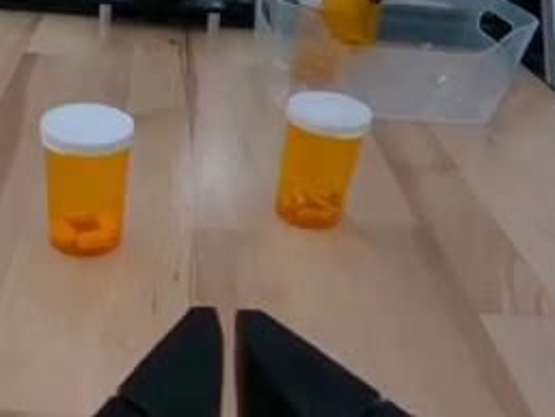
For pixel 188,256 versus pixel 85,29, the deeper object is pixel 85,29.
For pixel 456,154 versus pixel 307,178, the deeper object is pixel 456,154.
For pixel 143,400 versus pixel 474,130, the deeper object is pixel 474,130.
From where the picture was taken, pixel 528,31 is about 0.57 m away.
